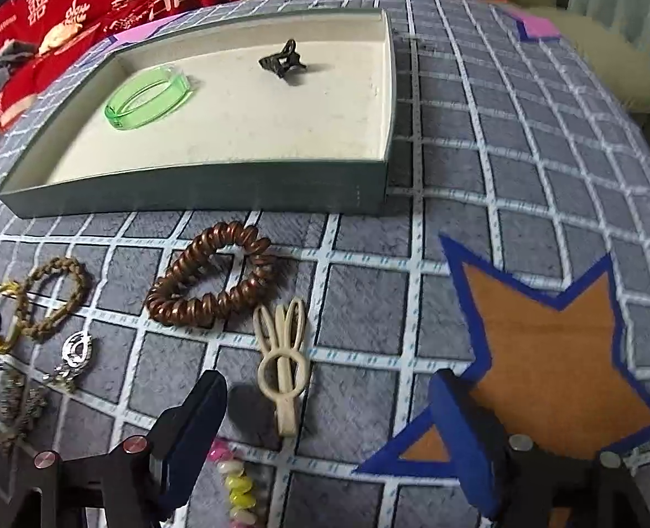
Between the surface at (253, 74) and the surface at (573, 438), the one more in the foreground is the surface at (573, 438).
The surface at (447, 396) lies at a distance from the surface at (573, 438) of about 7 cm.
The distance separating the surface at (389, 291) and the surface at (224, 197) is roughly 9 cm.
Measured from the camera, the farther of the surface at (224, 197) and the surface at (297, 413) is the surface at (224, 197).
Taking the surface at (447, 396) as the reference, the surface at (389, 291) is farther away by 5 cm.
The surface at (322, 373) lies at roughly 12 cm from the camera.
